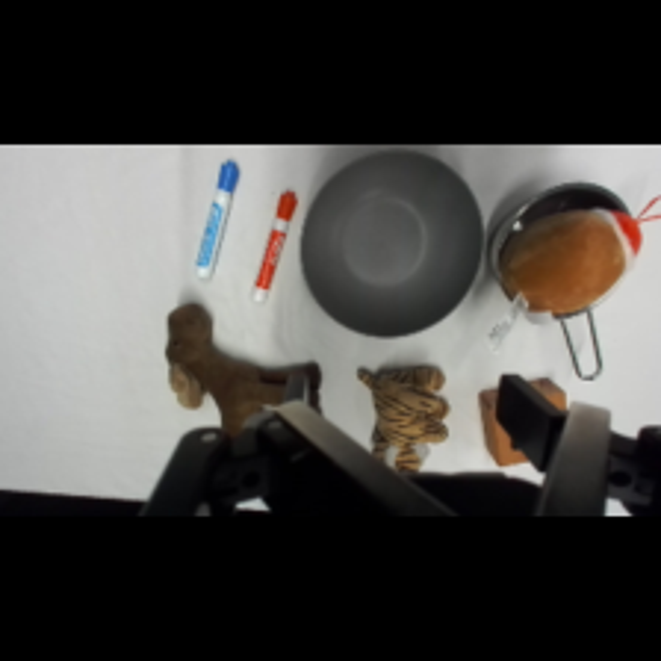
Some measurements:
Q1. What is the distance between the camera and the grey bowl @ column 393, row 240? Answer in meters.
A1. Approximately 0.395 meters.

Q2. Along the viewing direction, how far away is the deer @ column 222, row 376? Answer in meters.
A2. It's about 0.404 meters away.

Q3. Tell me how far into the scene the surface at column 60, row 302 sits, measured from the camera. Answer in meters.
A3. The surface at column 60, row 302 sits about 0.420 meters away.

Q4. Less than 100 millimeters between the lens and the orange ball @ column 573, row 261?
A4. nope

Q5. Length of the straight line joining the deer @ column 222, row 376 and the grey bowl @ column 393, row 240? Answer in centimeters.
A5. I'd say 24.5 centimeters.

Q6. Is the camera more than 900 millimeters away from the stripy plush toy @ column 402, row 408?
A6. nope

